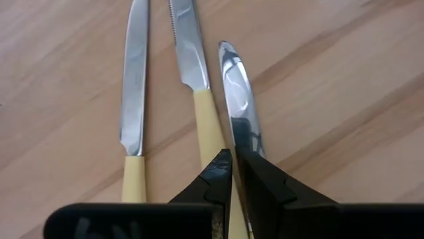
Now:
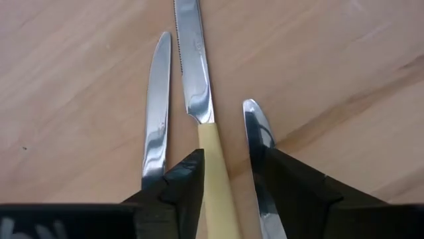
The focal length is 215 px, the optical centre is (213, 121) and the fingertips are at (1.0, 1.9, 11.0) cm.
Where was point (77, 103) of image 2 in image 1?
[56, 55]
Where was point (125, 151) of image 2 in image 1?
[102, 103]
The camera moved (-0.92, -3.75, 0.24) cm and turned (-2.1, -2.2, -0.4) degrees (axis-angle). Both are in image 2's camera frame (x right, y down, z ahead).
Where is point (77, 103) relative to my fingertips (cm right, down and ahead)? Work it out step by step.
Match in image 1: (56, 55)
Lens distortion: small
Without the rotation = (56, 55) rotated by (2.1, 2.2, 0.4) degrees = (67, 47)
Shift in y = 47 - 103 = -56 px
Pixels from centre = 47 - 121 = -74 px
Depth = (focal length × move down - pixels from centre × move ahead) / shift = (215 × (-3.75) - (-74) × 0.24) / (-56) = (-806.25 - (-17.76)) / (-56) = -788.49 / (-56) = 14.1 cm
Right of the camera = (x - centre x) × depth / focal length = (77 - 213) × 14.1 / 215 = -8.9 cm
Down from the camera = (y - centre y) × depth / focal length = (103 - 121) × 14.1 / 215 = -1.2 cm
Offset = (right, down, depth) - fingertips = (-8.9, -1.2, 14.1) - (1.0, 1.9, 11.0) = (-9.9, -3.1, 3.1) cm
If I closed now, would that point be between the fingertips? no
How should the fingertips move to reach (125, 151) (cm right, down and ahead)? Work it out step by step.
Match in image 1: (102, 103)
Lens distortion: small
Without the rotation = (102, 103) rotated by (2.1, 2.2, 0.4) degrees = (112, 95)
Shift in y = 95 - 151 = -56 px
Pixels from centre = 95 - 121 = -26 px
Depth = (focal length × move down - pixels from centre × move ahead) / shift = (215 × (-3.75) - (-26) × 0.24) / (-56) = (-806.25 - (-6.24)) / (-56) = -800.01 / (-56) = 14.3 cm
Right of the camera = (x - centre x) × depth / focal length = (125 - 213) × 14.3 / 215 = -5.9 cm
Down from the camera = (y - centre y) × depth / focal length = (151 - 121) × 14.3 / 215 = 2.0 cm
Offset = (right, down, depth) - fingertips = (-5.9, 2.0, 14.3) - (1.0, 1.9, 11.0) = (-6.9, 0.1, 3.3) cm
If I closed now, would that point be between the fingertips? no
